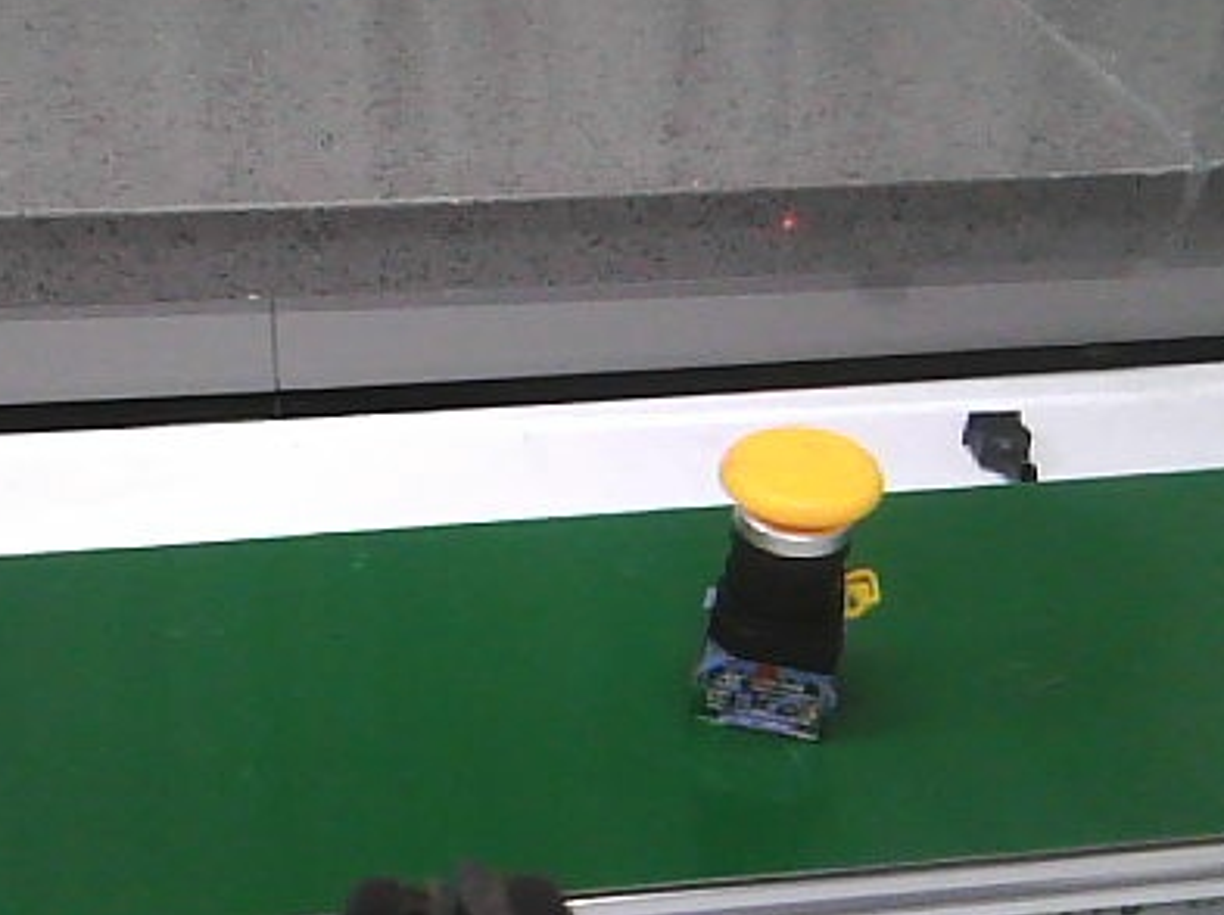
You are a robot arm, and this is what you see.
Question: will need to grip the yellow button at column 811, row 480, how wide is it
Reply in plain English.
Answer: From the image, the width of the yellow button at column 811, row 480 is estimated at 36mm.

